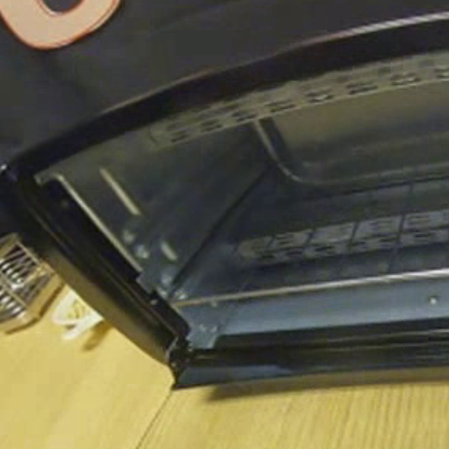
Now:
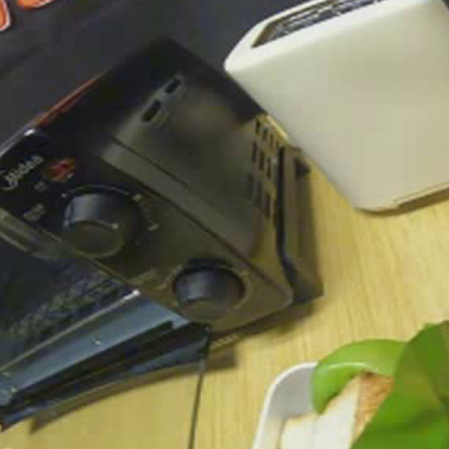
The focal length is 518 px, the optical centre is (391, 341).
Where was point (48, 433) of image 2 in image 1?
[281, 410]
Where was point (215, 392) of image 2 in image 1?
out of view
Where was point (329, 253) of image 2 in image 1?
out of view
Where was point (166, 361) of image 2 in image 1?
out of view
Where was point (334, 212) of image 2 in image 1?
out of view
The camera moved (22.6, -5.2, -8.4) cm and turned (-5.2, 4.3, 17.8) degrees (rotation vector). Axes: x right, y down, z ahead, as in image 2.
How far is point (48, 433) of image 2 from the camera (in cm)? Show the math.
Same point in image 1: (281, 410)
Lens distortion: too large to triangulate
Depth ≈ 37.2 cm
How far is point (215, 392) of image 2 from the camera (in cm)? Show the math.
Same point in image 1: out of view, so can't triangulate
Depth ≈ 29.9 cm
